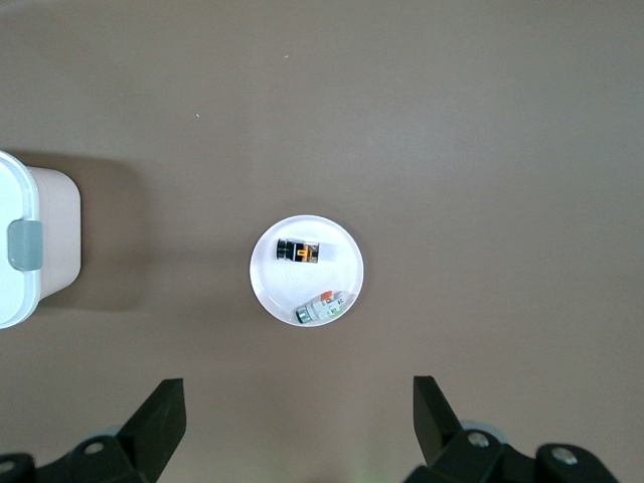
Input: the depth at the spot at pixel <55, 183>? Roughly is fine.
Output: That's 576 mm.
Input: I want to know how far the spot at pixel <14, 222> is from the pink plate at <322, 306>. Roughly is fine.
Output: Close to 433 mm.
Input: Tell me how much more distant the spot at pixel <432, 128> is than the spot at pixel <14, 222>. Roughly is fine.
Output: Roughly 124 mm farther from the camera.
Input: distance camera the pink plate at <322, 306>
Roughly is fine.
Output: 628 mm, roughly.
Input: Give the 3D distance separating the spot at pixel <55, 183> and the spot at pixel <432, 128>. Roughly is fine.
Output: Estimated: 580 mm.
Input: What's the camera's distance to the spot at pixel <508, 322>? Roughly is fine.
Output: About 653 mm from the camera.
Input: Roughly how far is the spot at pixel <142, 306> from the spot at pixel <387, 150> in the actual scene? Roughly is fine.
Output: The distance is about 488 mm.
